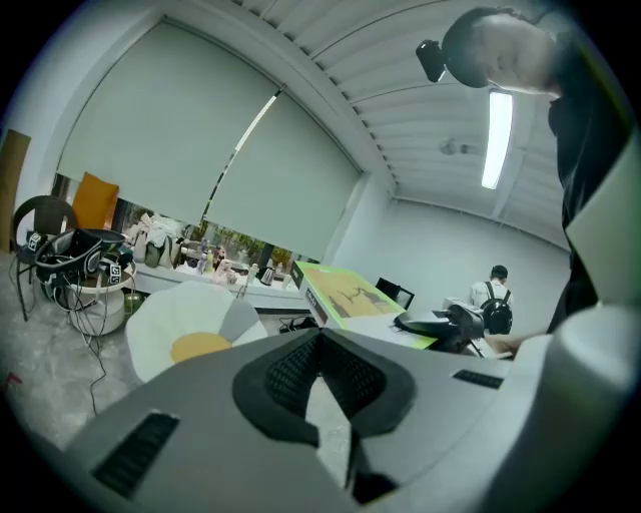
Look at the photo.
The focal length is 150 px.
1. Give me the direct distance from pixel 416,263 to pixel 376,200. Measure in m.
approx. 1.37 m
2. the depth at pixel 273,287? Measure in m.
approx. 1.88 m
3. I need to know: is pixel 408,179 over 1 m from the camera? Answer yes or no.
yes
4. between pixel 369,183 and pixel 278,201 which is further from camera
pixel 369,183
